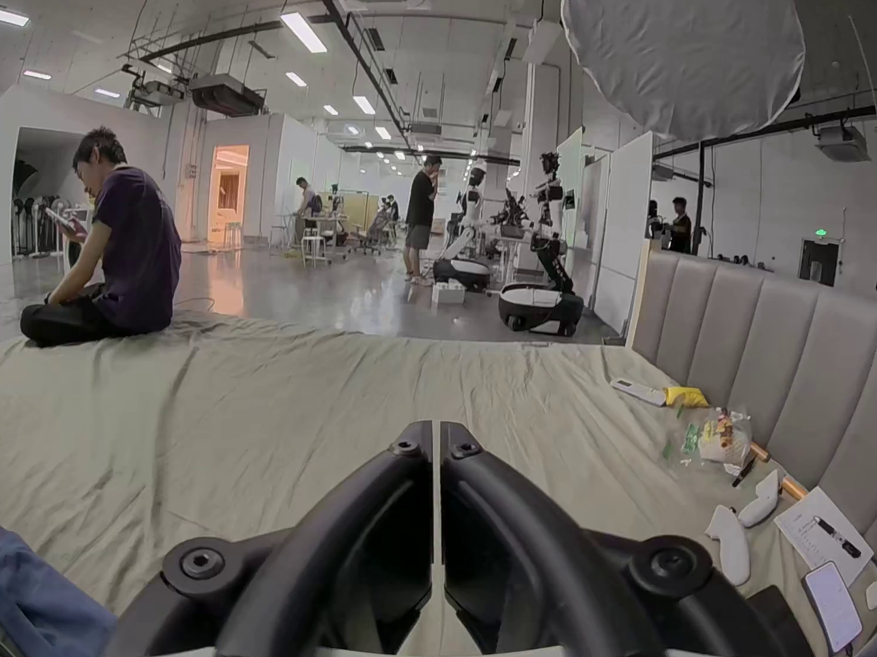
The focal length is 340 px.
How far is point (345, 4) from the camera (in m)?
2.796
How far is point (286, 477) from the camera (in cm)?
38.8
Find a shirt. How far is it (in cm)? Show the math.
Location: (420, 211)
Endpoints: (419, 225), (423, 171)
Span in pixels = sqrt((423 - 419)^2 + (225 - 171)^2) = 54 px
True span ≈ 71.0 cm
Distance = focal length * true span / span in pixels = 340 * 71.0 / 54 = 447.0 cm
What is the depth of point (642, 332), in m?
0.958
